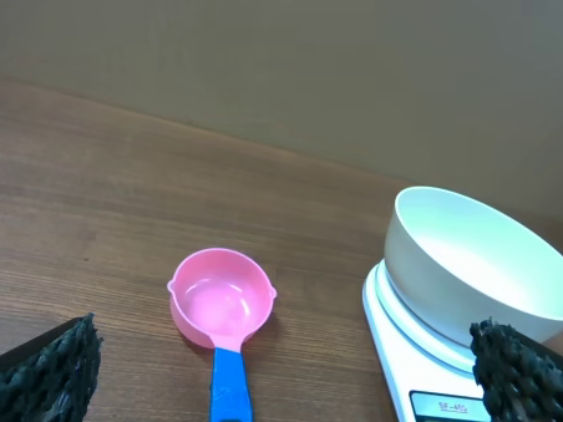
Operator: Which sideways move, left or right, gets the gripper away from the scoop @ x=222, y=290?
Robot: right
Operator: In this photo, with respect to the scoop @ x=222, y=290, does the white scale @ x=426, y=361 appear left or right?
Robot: right
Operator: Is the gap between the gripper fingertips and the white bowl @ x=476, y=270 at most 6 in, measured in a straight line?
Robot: no
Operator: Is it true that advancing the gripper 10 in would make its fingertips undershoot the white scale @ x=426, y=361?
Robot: no
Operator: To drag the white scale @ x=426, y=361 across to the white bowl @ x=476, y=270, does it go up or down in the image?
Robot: up
